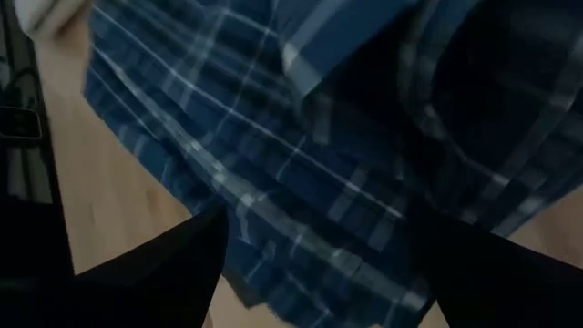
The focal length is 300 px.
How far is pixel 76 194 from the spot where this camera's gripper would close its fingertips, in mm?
387

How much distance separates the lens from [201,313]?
84 mm

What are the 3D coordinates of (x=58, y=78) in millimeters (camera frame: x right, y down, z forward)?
(-321, -118, 397)

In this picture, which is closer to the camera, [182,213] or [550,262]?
[550,262]

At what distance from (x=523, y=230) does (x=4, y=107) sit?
1.835 feet

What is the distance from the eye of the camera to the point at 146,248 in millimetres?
70

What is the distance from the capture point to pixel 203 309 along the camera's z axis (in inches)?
3.36

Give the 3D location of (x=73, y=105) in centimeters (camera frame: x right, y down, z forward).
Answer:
(-28.9, -7.9, 38.2)

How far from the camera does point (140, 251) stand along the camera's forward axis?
0.224ft

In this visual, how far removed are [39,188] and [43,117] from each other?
0.322ft

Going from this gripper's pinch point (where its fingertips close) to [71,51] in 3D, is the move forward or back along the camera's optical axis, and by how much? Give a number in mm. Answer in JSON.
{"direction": "forward", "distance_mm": 278}

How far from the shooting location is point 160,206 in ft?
1.013

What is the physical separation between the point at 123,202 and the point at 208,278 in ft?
0.981

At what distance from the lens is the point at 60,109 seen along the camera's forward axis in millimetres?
393

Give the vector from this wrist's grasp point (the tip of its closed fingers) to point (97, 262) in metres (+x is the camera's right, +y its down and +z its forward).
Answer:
(-0.244, 0.098, 0.238)

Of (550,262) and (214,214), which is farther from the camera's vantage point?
(214,214)

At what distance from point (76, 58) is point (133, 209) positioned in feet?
0.739

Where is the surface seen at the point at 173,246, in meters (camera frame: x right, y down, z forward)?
(-0.029, 0.020, 0.070)

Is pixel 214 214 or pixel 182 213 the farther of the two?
pixel 182 213

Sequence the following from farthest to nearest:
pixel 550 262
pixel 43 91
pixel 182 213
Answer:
pixel 43 91, pixel 182 213, pixel 550 262

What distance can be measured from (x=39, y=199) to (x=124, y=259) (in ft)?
1.499

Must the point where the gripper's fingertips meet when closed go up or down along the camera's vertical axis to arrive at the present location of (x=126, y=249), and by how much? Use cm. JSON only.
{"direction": "down", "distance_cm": 7.6}

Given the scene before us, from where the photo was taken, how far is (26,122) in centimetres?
38.4

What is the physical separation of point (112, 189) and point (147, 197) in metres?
0.059

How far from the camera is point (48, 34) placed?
38.1 cm

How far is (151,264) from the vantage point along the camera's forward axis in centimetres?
6.2

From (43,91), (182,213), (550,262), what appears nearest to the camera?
(550,262)
